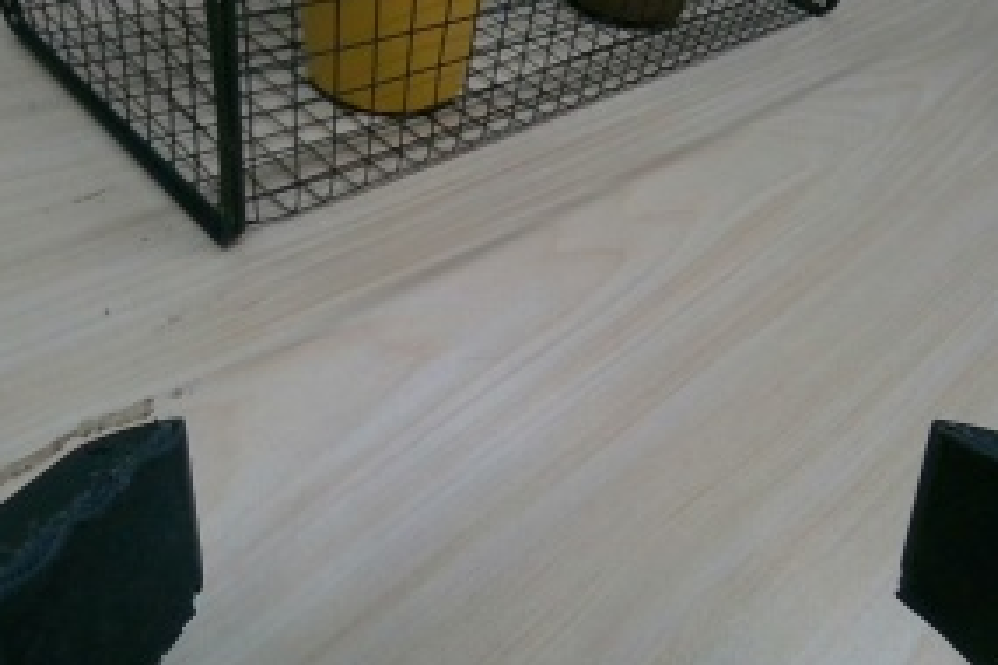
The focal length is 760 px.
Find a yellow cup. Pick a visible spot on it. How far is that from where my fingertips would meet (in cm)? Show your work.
Where the fingertips would meet: pixel (548, 450), depth ≈ 11.4 cm
Yellow cup: pixel (386, 26), depth ≈ 24.8 cm
Ahead = object depth − fingertip depth = 24.8 − 11.4 = 13.4 cm
Right of the fingertips ≈ -4.1 cm
Down from the fingertips ≈ -13.0 cm
Straight-line distance = √(ahead² + right² + down²) = √(13.4² + (-4.1)² + (-13.0)²) = 19.1 cm
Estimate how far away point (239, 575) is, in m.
0.159
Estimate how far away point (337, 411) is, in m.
0.190
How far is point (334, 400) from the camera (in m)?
0.192
